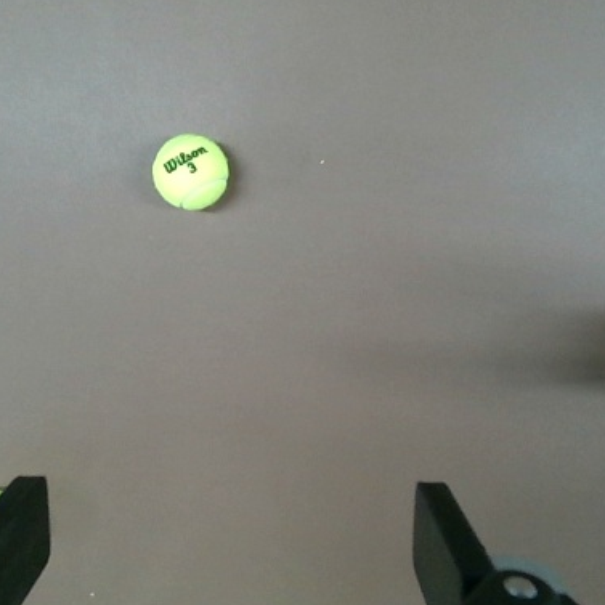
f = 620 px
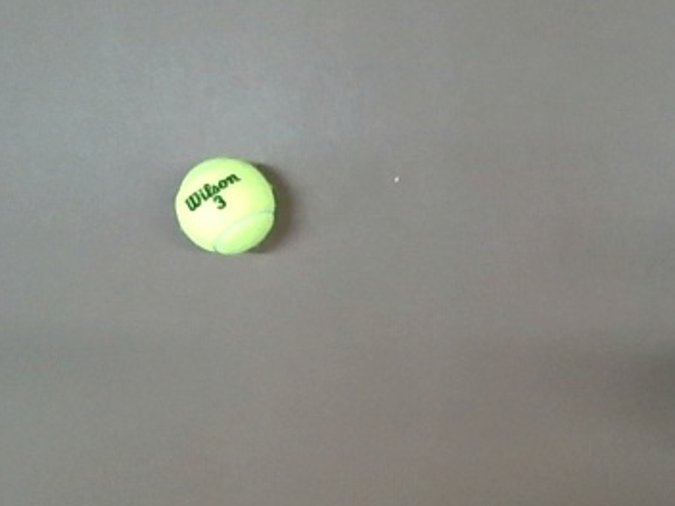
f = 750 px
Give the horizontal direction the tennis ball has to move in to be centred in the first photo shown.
right
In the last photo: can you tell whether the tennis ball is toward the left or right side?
left
